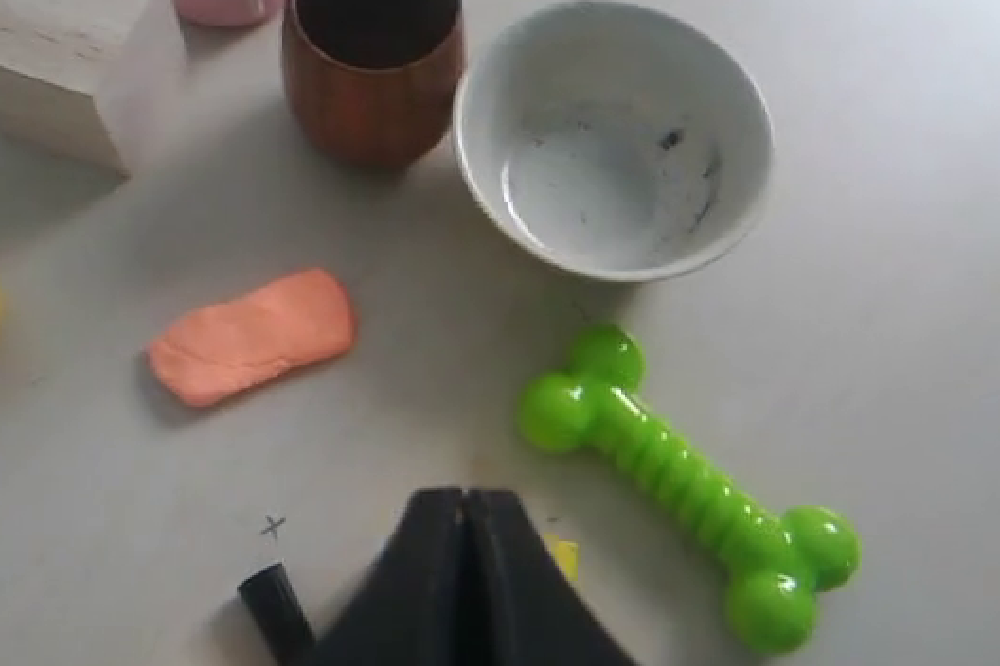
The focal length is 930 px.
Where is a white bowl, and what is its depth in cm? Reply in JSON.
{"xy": [612, 135], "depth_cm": 41.6}
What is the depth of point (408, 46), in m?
0.391
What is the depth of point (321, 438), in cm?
36.1
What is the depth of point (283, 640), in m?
0.325
